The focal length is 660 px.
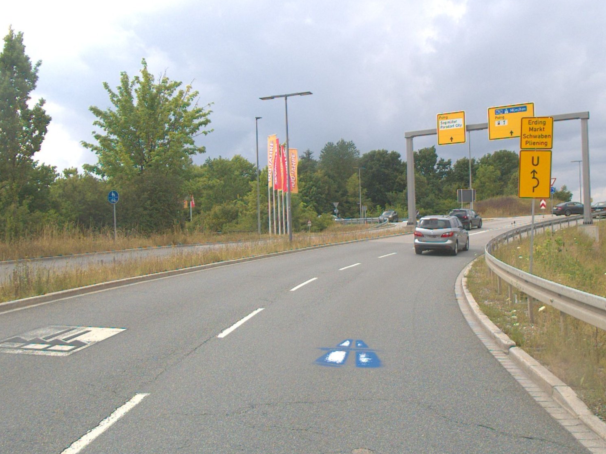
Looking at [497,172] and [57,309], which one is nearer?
[57,309]

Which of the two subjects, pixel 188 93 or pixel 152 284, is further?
pixel 188 93

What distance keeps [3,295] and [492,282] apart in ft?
33.7

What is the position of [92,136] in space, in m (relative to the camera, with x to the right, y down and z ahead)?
(-13.05, -5.37, 41.04)

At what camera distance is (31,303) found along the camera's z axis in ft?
37.2

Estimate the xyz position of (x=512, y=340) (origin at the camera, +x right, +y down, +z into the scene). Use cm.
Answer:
(264, 136, 827)

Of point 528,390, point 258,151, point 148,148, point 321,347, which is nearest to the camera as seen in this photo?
point 528,390

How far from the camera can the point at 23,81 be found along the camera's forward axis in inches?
946

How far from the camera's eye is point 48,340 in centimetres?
834

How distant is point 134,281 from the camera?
1534 centimetres

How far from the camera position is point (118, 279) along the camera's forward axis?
15.4 metres

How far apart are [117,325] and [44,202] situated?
2731 cm

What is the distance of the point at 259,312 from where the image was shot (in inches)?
448

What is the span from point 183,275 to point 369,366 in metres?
11.1

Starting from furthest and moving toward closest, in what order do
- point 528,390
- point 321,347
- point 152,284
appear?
point 152,284
point 321,347
point 528,390

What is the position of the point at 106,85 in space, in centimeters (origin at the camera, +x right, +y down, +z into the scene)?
(-1207, -828, 4058)

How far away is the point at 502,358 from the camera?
7732 millimetres

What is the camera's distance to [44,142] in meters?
24.8

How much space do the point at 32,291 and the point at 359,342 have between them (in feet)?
23.6

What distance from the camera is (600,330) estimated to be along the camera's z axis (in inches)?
278

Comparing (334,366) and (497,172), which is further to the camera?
(497,172)

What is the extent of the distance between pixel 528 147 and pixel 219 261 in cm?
1156

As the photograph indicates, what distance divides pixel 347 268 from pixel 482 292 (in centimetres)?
727
